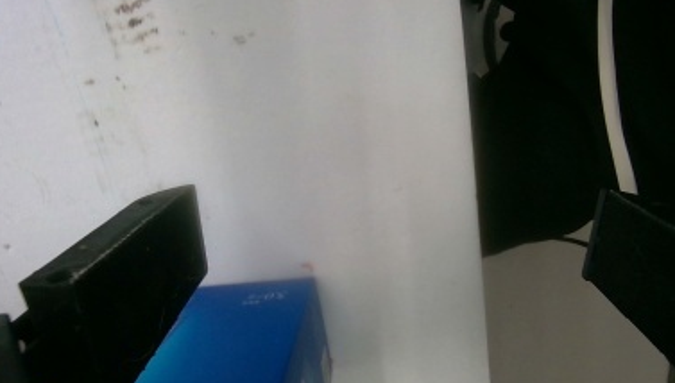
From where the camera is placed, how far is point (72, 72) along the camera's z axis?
0.310 m

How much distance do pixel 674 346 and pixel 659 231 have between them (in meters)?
0.021

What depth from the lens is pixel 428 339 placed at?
342mm

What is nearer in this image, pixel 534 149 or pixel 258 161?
pixel 258 161

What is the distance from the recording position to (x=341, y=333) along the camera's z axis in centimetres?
34.9

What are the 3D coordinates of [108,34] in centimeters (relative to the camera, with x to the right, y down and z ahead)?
(-17.4, -11.9, 29.9)

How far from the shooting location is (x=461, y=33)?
275 millimetres

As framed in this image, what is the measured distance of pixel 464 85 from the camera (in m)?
0.283

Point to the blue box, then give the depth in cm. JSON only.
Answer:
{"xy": [244, 348], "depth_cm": 25.2}

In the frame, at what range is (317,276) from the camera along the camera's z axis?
336mm

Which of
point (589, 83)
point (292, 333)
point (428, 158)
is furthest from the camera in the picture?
point (589, 83)

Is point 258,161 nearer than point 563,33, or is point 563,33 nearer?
point 258,161

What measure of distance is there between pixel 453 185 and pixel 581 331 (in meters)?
0.960

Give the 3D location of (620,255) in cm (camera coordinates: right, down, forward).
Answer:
(6.1, 1.4, 8.0)

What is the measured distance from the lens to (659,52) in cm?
29.7

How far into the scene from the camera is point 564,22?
13.91 inches

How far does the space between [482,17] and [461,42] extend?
60.5 centimetres

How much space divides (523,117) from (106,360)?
41.1 centimetres
